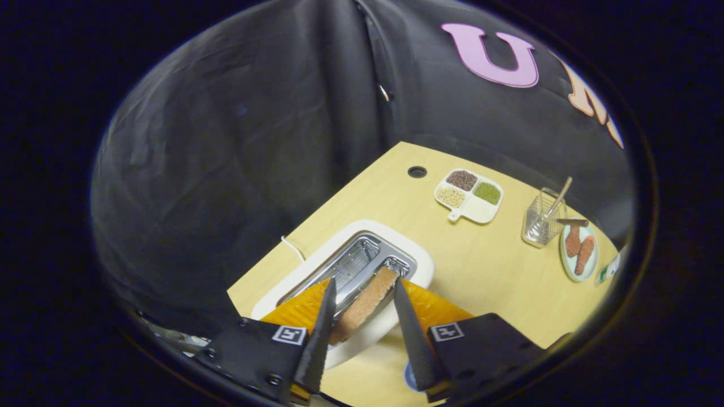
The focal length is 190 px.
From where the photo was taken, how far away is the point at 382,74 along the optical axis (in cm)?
53.7

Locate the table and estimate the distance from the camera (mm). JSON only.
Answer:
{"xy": [486, 265], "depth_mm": 296}

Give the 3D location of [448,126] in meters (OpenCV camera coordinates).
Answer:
(0.306, -0.366, 0.592)

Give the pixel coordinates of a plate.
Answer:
(569, 263)

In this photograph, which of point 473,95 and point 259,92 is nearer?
point 259,92

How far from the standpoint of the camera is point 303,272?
179 millimetres

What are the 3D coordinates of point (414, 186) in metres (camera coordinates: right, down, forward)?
(0.126, -0.075, 0.480)

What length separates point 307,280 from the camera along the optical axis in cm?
17.5

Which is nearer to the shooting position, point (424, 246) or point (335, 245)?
point (335, 245)

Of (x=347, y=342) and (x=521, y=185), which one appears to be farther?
(x=521, y=185)

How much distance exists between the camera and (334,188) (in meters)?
0.698

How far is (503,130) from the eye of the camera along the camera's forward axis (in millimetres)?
446

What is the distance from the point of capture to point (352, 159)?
0.720 m

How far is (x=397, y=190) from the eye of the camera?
1.590 feet

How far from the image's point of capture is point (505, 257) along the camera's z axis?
29.3cm

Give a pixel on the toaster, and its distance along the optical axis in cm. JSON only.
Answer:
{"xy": [421, 265], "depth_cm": 16.3}

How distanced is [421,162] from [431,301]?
52.1 cm

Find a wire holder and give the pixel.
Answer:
(542,226)

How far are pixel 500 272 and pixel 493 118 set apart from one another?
1.789 feet

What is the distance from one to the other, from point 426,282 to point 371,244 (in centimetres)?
7.7

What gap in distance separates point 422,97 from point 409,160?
31.3 cm
